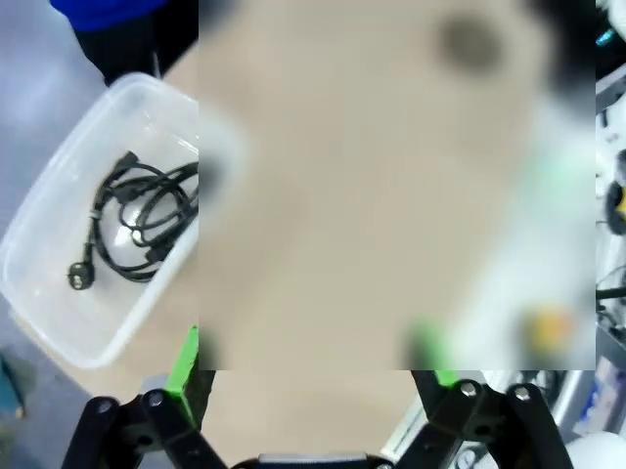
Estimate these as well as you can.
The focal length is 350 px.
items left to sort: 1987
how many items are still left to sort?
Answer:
there are 1987 items left to sort.
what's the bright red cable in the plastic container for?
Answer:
the cable is black, not red
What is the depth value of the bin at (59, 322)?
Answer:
~14.6 inches
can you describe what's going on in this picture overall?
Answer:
it's a view looking down past a gripper's black and green fingers at a tan surface, with a clear plastic bin holding a black cable on the left. a big rectangle in the middle is heavily blurred, and there's a pale area with assorted items over on the right. someone in blue and black clothing is partly visible at the top left.
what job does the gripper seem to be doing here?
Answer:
it looks like it's sorting or moving items between containers, though the blurred middle makes it hard to be sure.
